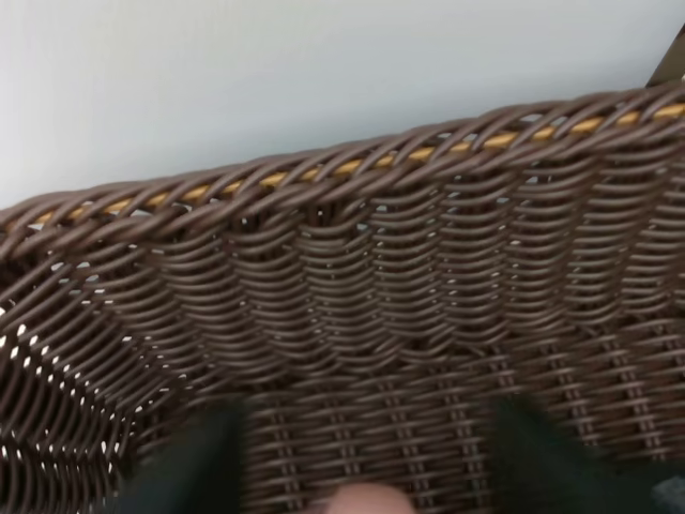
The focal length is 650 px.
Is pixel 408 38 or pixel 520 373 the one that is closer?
pixel 408 38

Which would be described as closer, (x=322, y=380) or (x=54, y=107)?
(x=54, y=107)

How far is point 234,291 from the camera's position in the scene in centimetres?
20.0

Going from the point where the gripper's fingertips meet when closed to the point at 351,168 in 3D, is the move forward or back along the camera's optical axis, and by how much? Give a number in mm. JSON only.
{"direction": "forward", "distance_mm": 47}

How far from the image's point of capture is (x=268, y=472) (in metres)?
0.221

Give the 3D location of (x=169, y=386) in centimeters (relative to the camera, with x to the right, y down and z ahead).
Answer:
(-6.2, 4.4, 22.8)

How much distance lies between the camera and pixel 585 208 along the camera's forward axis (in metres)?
0.193

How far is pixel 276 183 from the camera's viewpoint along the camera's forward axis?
0.170 m

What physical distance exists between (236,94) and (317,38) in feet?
0.111

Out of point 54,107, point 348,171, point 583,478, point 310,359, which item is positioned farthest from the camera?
point 310,359

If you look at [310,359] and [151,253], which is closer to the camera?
[151,253]

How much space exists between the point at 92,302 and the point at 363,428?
3.88 inches

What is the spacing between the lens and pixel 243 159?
0.239 metres

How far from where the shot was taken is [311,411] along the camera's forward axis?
228 millimetres

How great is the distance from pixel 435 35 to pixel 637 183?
75 millimetres

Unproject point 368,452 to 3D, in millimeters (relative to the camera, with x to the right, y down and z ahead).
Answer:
(7, 66, 223)

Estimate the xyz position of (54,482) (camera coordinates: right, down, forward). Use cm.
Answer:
(-8.5, 6.4, 18.9)

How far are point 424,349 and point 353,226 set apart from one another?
69 mm

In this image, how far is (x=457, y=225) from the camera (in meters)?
0.190

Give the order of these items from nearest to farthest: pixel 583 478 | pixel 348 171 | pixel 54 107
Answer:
pixel 583 478 → pixel 348 171 → pixel 54 107

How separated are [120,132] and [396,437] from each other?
13.9 cm

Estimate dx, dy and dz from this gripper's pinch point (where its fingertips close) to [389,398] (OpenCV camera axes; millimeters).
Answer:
(11, 19, 105)

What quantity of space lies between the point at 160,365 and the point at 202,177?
0.268ft

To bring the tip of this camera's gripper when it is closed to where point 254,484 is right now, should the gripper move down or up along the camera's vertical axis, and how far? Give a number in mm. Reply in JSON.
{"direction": "down", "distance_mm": 45}

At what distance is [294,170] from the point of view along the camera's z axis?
0.558 feet

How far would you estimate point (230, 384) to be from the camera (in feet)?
0.762

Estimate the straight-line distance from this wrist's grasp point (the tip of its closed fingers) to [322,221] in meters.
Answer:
0.070
